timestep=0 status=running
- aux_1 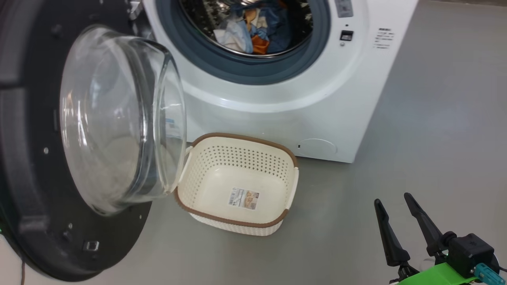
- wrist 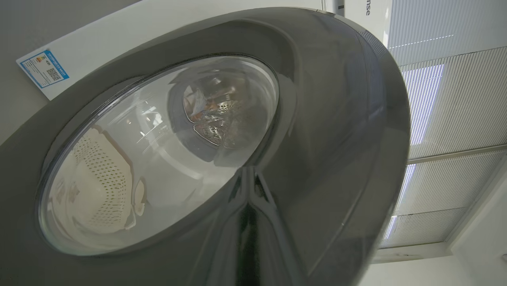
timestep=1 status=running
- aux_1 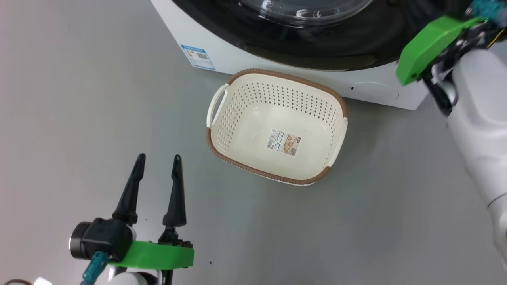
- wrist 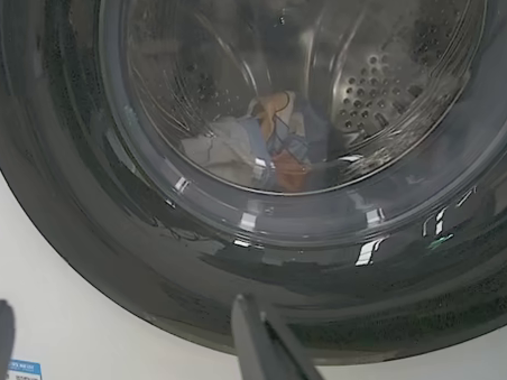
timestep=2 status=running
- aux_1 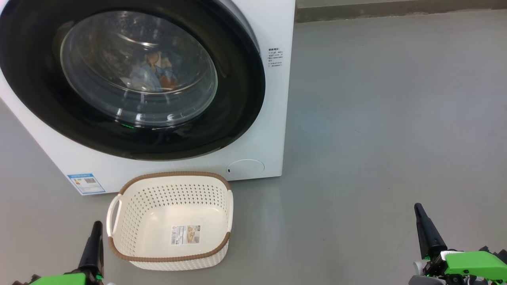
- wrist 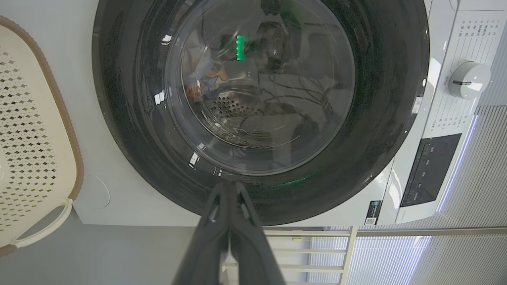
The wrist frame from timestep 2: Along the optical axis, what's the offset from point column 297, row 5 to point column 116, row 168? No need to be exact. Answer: 10 cm
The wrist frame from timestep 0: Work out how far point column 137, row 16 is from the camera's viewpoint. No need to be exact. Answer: 34 cm
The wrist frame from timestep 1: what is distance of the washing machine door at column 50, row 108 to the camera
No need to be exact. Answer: 37 cm
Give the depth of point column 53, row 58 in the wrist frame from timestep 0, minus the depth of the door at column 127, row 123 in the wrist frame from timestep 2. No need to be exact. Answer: 6 cm
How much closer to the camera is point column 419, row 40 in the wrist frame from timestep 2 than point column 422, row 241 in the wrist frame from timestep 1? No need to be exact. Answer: 12 cm
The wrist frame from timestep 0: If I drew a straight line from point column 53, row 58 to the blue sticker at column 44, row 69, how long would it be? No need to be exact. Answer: 5 cm
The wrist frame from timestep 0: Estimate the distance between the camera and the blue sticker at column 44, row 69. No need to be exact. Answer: 42 cm
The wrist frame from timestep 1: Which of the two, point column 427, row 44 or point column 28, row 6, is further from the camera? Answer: point column 427, row 44
